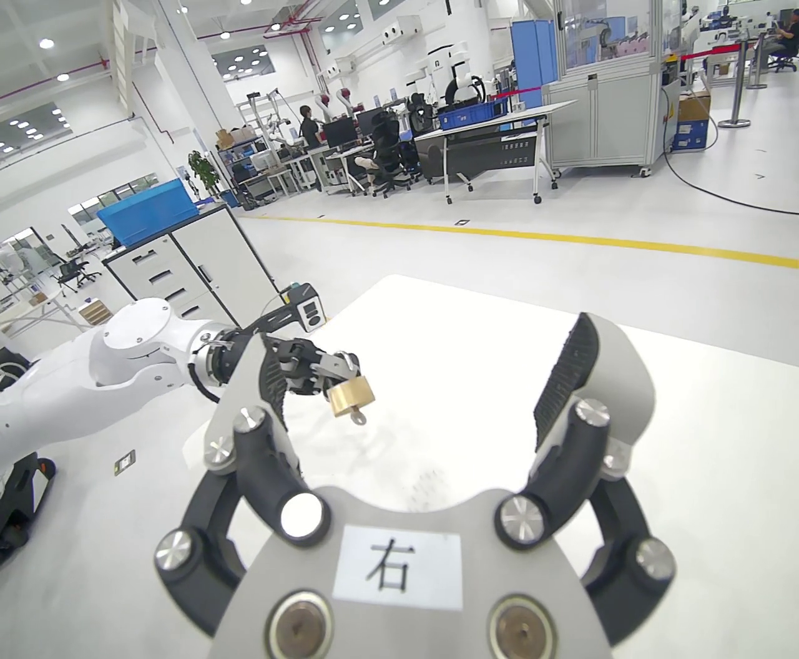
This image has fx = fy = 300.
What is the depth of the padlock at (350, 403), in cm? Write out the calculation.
Real size: about 4.6 cm
Endpoints: (332, 412), (372, 394)
Size in the image = sqrt((372 - 332)^2 + (412 - 394)^2) = 44 px
Distance from the camera = focal length * real size / size in the image = 300 * 4.6 / 44 = 31.4 cm
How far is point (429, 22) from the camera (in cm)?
580.2
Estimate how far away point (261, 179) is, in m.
6.082
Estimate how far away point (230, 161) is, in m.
5.540
